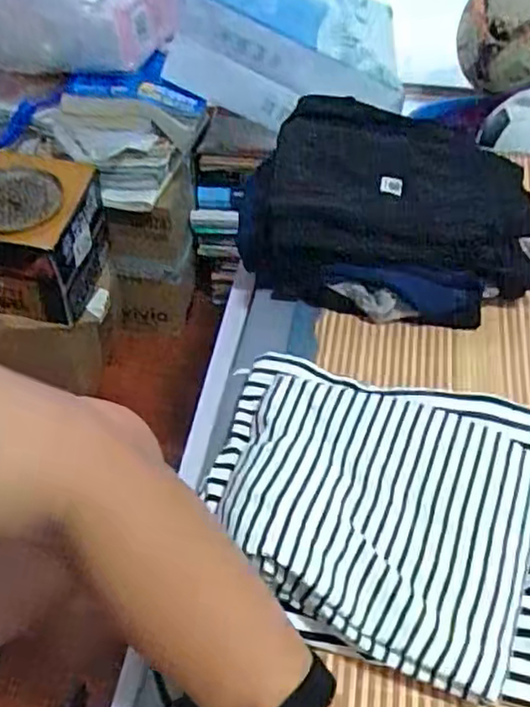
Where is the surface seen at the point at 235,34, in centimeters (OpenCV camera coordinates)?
(-4.2, -43.6, 95.0)

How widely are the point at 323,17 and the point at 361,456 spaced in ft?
2.732

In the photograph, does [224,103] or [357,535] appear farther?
[224,103]

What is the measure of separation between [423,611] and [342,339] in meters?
0.323

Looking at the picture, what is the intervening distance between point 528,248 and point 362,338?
20.8 cm

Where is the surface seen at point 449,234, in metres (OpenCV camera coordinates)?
(0.180, -0.115, 0.669)

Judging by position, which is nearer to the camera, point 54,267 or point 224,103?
point 54,267

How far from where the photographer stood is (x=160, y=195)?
3.387 ft

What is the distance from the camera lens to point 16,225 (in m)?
0.911

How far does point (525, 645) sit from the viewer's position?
1.441 ft

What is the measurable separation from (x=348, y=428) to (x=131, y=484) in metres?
0.222

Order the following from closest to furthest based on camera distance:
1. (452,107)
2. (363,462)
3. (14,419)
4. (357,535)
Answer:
(14,419)
(357,535)
(363,462)
(452,107)

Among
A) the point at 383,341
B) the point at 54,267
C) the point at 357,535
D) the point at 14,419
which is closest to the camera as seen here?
the point at 14,419

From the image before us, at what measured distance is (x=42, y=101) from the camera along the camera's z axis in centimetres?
100.6

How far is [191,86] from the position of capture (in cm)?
107.9

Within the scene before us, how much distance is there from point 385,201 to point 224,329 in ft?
0.712

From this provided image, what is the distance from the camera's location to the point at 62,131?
100.5 cm

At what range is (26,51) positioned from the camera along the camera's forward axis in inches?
39.05

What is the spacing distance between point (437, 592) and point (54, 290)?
2.279ft

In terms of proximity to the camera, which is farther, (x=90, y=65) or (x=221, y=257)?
(x=221, y=257)

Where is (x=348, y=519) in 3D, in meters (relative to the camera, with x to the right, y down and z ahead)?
(0.058, 0.115, 0.453)

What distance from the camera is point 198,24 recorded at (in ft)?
3.065

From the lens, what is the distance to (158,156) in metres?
1.008
